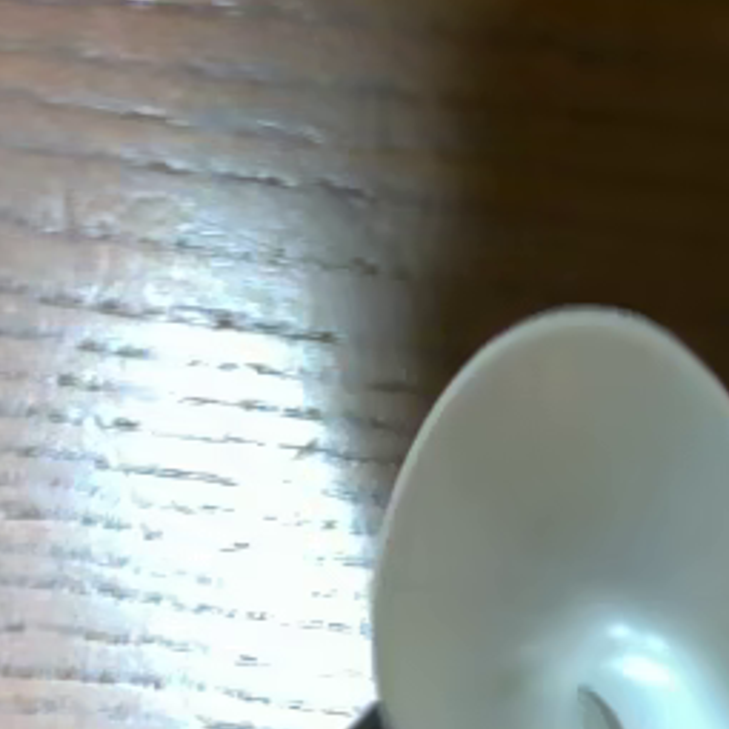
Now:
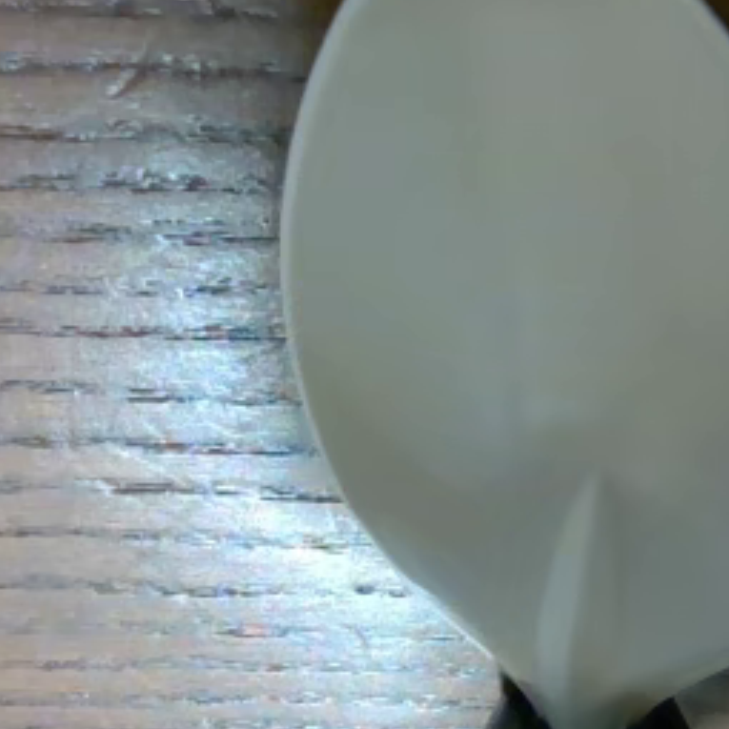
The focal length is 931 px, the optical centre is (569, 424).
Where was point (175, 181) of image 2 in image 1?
[318, 520]
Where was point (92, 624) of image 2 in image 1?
out of view
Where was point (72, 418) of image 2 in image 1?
[192, 667]
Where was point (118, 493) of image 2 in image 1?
[212, 725]
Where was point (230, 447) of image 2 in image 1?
[310, 701]
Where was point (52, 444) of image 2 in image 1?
[170, 683]
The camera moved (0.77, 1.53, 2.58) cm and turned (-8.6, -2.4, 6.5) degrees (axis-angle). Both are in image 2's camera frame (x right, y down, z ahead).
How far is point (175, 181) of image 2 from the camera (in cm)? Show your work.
Same point in image 1: (318, 520)
Lens distortion: small
With the camera's turn undone = (318, 520) rotated by (8.6, 2.4, -6.5) degrees = (365, 405)
Disparity in y = 405 − 181 = 224 px
Pixels from centre = 405 − 424 = -19 px
Depth = (focal length × move down − pixels from centre × move ahead) / disparity = (931 × 1.53 − (-19) × 2.58) / 224 = (1424.43 − (-49.02)) / 224 = 1473.45 / 224 = 6.6 cm
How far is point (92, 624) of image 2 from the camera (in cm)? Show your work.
Same point in image 1: out of view, so can't triangulate
Depth ≈ 9.0 cm
